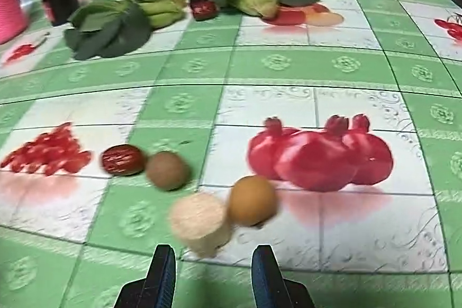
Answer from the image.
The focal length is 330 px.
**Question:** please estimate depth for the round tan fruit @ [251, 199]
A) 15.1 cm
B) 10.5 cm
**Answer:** A

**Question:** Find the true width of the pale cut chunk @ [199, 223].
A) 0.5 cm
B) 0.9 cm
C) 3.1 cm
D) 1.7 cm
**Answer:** C

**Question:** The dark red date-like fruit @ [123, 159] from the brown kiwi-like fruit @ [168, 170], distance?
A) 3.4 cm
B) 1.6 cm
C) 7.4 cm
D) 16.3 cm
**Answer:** A

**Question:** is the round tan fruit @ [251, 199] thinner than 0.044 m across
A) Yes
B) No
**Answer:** A

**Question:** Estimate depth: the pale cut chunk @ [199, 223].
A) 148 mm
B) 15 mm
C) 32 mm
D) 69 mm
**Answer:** A

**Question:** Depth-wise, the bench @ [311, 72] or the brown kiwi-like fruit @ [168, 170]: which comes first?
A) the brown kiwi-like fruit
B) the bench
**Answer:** A

